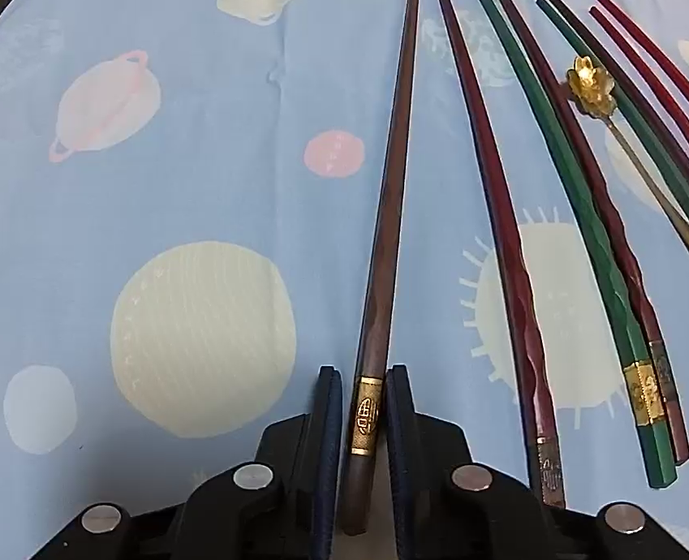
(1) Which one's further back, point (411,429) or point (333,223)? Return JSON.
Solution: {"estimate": "point (333,223)"}
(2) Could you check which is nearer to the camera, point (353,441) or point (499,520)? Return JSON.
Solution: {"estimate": "point (499,520)"}
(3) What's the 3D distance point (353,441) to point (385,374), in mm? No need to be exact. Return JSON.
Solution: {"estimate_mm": 21}
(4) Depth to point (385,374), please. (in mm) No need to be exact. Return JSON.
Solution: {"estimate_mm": 129}
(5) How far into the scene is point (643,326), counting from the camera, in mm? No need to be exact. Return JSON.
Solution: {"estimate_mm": 138}
